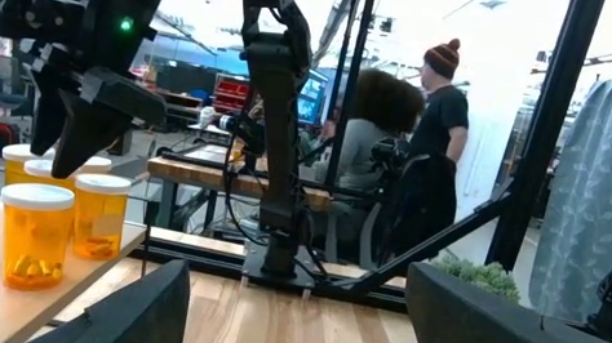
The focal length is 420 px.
[request] Is the round white cap at (106,185) to the gripper's left or to its right? Reply in plain English.
[reply] The round white cap at (106,185)? left.
[request] Report the distance the round white cap at (106,185) lies ahead of the fingertips along the gripper's heading. Report lengths in centimeters. Reply in plain English.
[reply] Close to 22.8 centimetres.
